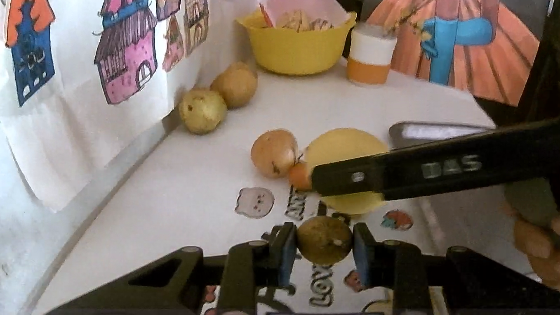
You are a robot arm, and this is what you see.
In the photo, does the white-and-orange cup lie right or left of the yellow bowl at (283,51)?
right

So to get the yellow bowl at (283,51) to the small brown-green round fruit at (325,239), are we moving it closer to the camera or farther from the camera?
closer

Does the white-and-orange cup exceed the width that fits between gripper fingers opened to 6 cm?
yep

Image-space vertical direction needed to move the small brown-green round fruit at (325,239) onto the yellow bowl at (283,51): up or down?
up

To get the small brown-green round fruit at (325,239) onto the white-and-orange cup, is the required image direction down or up?
up

